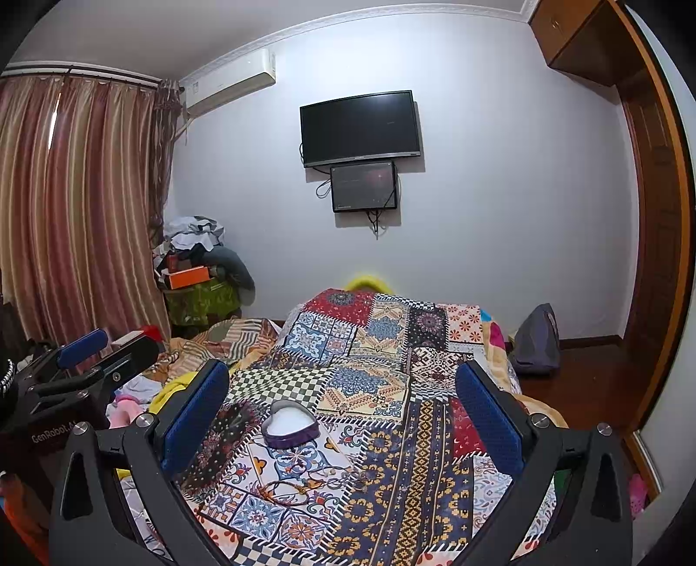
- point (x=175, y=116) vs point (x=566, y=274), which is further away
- Of point (x=175, y=116) and point (x=566, y=274), the one farther from the camera is point (x=175, y=116).
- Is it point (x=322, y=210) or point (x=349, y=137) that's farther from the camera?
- Checking point (x=322, y=210) against point (x=349, y=137), the farther from the camera turns out to be point (x=322, y=210).
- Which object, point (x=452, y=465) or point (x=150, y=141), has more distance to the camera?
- For point (x=452, y=465) versus point (x=150, y=141), the deeper object is point (x=150, y=141).
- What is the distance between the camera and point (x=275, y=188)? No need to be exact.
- The distance between the lens and point (x=275, y=188) is 6 ft.
